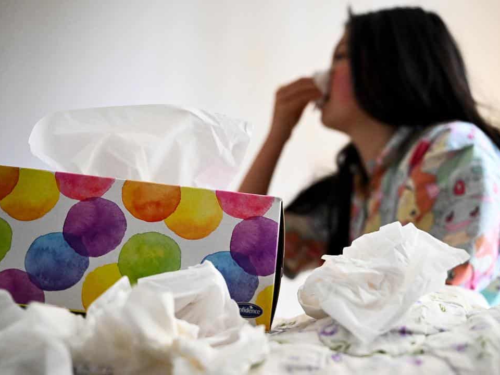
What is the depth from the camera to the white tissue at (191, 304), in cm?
27.3
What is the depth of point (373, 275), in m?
0.291
